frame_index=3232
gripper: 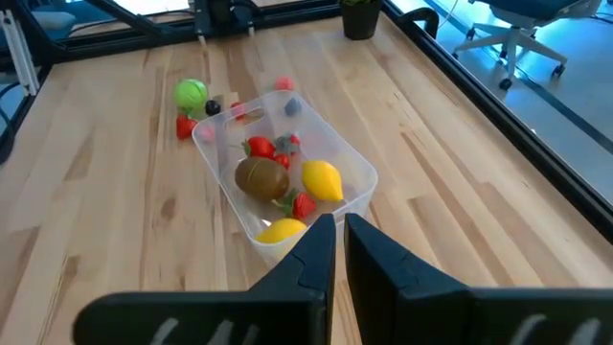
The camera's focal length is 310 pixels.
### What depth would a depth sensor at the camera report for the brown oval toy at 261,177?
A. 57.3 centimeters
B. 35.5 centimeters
B. 35.5 centimeters

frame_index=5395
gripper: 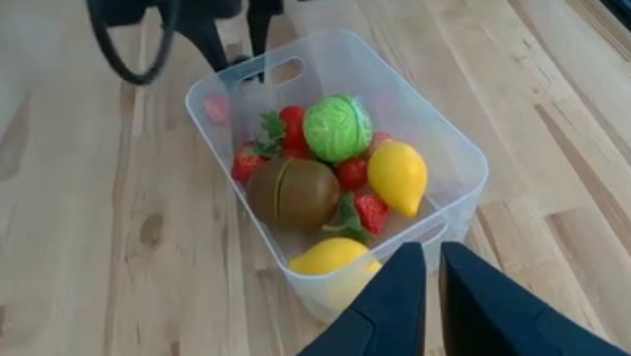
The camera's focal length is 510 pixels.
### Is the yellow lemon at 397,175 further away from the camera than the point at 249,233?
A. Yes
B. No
B. No

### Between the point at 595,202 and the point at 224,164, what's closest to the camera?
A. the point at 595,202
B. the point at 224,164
A. the point at 595,202

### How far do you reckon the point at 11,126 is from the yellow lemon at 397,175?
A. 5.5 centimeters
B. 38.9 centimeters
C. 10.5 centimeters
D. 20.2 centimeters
B. 38.9 centimeters

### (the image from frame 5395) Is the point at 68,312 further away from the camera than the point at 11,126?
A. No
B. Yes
A. No

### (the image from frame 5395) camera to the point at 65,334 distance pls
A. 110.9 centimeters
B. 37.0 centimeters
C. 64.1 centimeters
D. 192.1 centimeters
B. 37.0 centimeters

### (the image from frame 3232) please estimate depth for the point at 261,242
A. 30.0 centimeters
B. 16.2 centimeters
A. 30.0 centimeters

